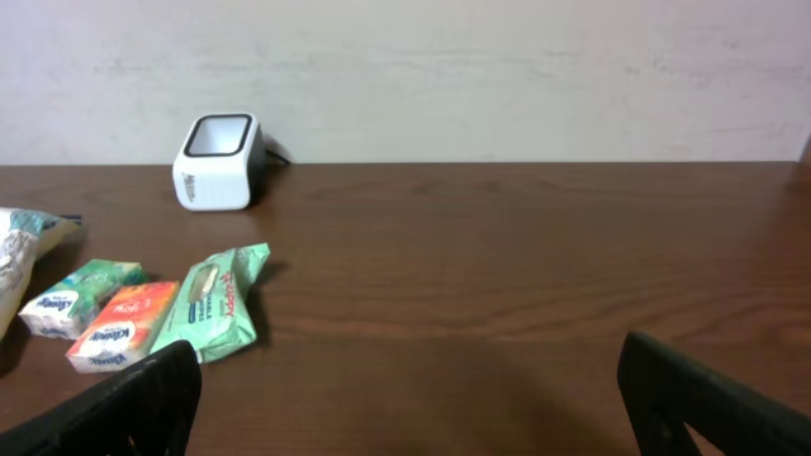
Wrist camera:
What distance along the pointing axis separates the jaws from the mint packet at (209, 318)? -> 0.166 metres
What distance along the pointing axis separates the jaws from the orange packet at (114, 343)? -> 0.149 metres
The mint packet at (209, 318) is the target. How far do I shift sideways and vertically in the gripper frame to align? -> left 0.139 metres, down 0.111 metres
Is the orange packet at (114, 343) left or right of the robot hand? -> left
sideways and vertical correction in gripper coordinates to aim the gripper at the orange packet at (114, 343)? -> left 0.200 metres, down 0.120 metres
